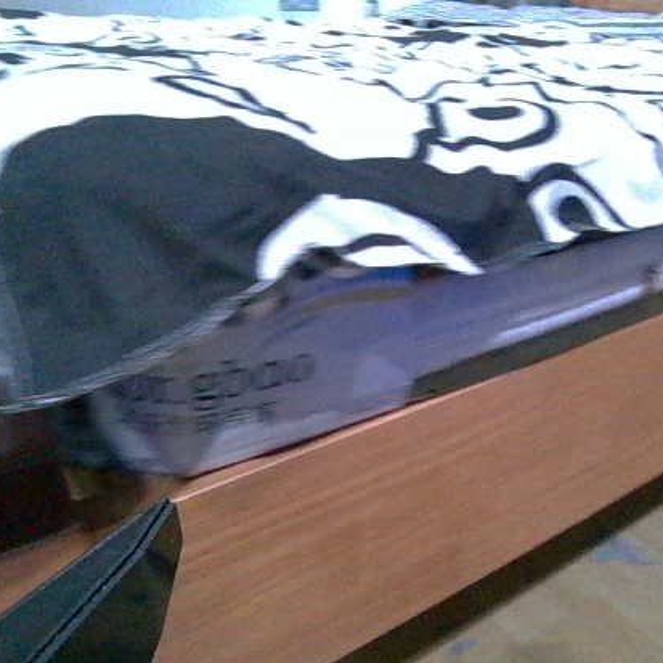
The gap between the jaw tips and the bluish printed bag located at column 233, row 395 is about 17 centimeters.
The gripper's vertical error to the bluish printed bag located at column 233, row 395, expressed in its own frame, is 6 centimeters down.
